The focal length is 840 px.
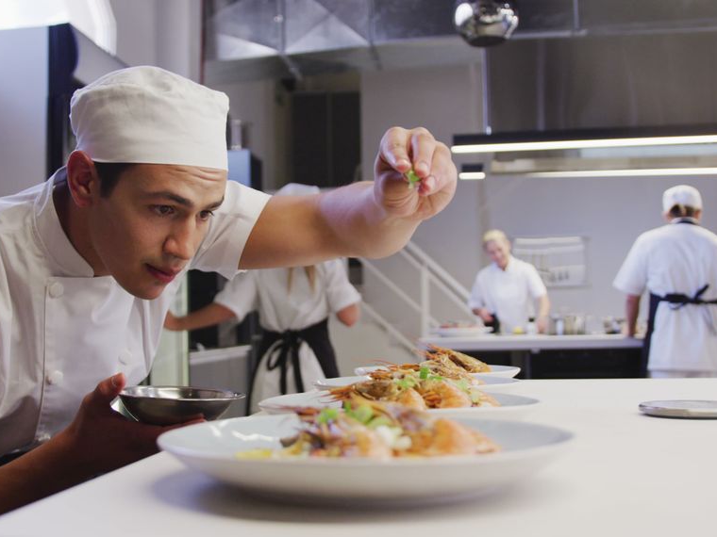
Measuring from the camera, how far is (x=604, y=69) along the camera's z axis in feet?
15.0

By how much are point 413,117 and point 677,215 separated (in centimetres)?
525

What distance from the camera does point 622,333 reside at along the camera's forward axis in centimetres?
555

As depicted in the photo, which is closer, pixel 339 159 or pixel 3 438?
pixel 3 438

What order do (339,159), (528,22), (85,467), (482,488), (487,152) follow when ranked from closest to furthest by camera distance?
(482,488) < (85,467) < (487,152) < (528,22) < (339,159)

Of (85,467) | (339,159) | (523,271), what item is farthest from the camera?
(339,159)

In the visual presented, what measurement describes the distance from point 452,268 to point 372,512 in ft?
30.2

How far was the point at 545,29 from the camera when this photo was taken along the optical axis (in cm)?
542

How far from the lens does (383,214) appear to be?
157 cm

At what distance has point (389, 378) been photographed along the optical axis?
1.15m

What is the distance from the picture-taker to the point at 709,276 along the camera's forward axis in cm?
476

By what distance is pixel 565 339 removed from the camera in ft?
16.0

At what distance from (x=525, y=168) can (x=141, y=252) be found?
3.85 meters

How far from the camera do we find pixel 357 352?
9.01 meters

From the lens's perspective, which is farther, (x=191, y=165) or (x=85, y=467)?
(x=191, y=165)

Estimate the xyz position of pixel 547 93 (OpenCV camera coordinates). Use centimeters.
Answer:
(102, -95, 459)

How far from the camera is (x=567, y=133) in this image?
14.4 feet

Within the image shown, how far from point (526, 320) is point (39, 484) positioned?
21.4 feet

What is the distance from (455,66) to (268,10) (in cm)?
379

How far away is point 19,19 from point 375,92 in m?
6.24

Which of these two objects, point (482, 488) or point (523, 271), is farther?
point (523, 271)

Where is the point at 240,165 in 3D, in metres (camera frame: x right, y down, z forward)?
(-0.78, -0.68, 5.51)

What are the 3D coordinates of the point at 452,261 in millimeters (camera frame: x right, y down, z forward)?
(1082, -82, 9758)
